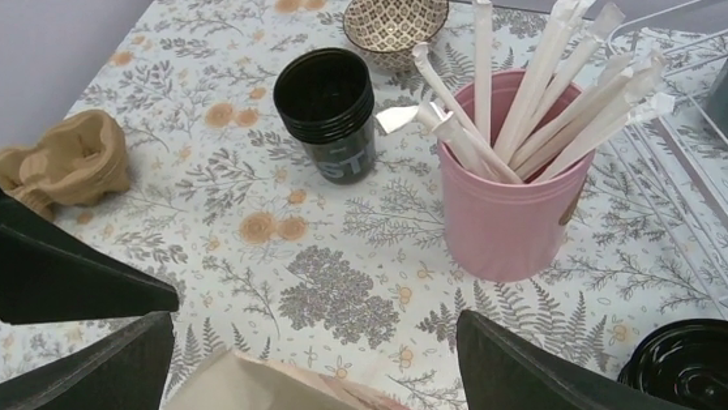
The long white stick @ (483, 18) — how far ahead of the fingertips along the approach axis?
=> About 26.5 cm.
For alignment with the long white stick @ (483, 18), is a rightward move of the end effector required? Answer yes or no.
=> yes
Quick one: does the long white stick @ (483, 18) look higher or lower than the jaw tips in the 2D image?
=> Higher.
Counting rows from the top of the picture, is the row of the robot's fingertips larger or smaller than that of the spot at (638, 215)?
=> Larger.
